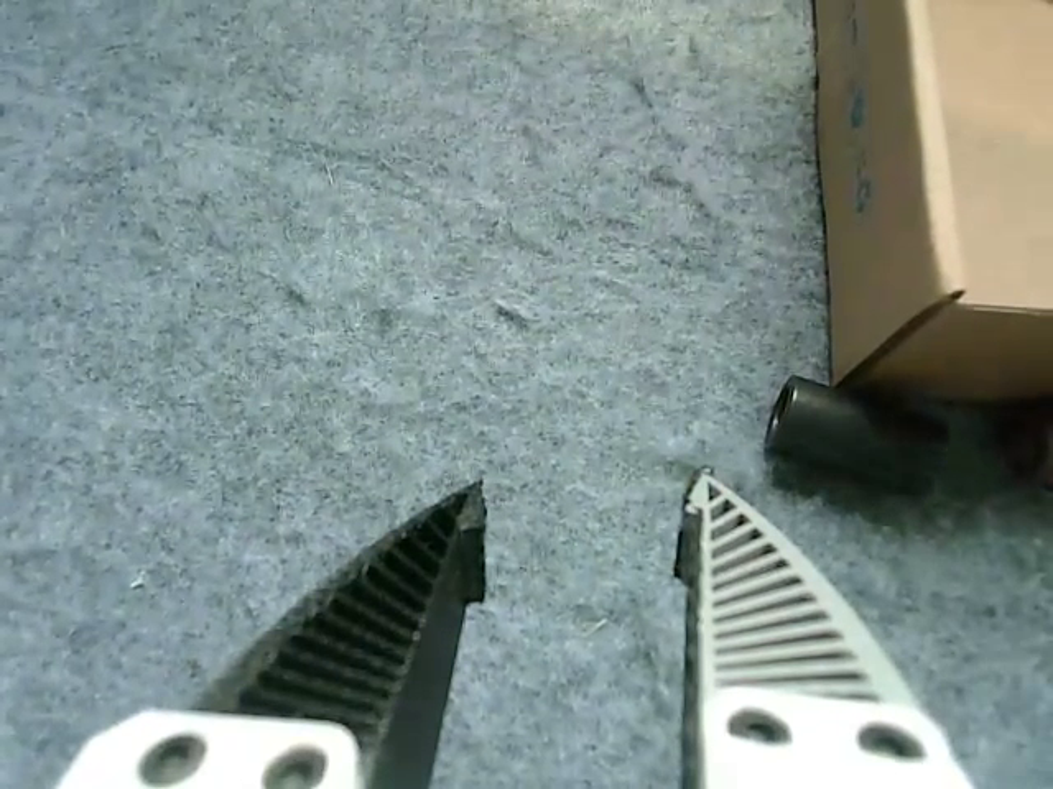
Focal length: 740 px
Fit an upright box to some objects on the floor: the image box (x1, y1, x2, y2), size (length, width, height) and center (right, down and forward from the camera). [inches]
1. black cylinder: [765, 376, 946, 490], [1.4, 0.7, 0.6], [2.8, 0.4, 6.6] in

